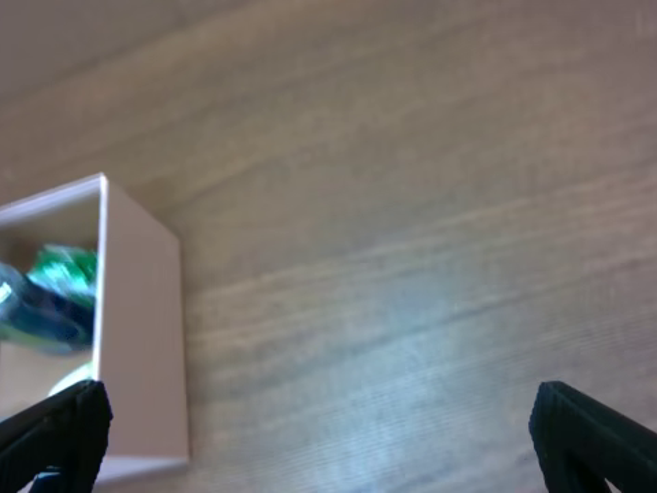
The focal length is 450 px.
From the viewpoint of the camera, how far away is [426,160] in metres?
0.38

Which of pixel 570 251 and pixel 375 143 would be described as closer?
pixel 570 251

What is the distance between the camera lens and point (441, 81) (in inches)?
16.16

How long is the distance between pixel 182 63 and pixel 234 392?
384 mm

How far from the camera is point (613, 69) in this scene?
375 mm

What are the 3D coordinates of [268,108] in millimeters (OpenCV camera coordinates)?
(-60, -139, 445)

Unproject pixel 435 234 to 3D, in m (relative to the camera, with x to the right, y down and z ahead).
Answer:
(0.082, -0.009, 0.345)

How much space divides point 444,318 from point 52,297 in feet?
0.91

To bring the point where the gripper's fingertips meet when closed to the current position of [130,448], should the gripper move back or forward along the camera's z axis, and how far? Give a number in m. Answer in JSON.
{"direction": "forward", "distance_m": 0.152}

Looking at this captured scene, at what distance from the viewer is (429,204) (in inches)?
14.08

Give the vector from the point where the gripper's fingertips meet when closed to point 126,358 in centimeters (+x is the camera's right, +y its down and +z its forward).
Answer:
(-11.9, 3.3, 17.0)

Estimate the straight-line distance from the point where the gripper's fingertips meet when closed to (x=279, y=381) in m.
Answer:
0.24

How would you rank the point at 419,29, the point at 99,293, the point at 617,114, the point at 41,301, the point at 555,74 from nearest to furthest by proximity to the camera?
the point at 99,293 → the point at 41,301 → the point at 617,114 → the point at 555,74 → the point at 419,29

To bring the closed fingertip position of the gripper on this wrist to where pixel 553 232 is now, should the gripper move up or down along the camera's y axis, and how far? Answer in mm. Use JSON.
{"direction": "up", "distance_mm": 45}

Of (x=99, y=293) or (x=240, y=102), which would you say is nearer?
(x=99, y=293)

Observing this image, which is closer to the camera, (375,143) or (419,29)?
(375,143)

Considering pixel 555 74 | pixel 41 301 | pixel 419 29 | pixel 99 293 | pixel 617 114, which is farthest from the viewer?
pixel 419 29

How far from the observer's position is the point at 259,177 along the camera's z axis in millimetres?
409

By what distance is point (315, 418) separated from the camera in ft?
0.99

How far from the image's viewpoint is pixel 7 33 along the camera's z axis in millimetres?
499

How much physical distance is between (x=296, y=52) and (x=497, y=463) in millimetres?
418

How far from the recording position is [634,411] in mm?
266

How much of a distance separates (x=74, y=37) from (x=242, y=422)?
1.628 feet

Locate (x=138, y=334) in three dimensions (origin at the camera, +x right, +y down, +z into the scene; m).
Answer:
(-0.124, 0.058, 0.286)

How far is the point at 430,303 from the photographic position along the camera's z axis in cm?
32.2

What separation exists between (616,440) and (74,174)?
1.715ft

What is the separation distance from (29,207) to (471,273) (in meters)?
0.33
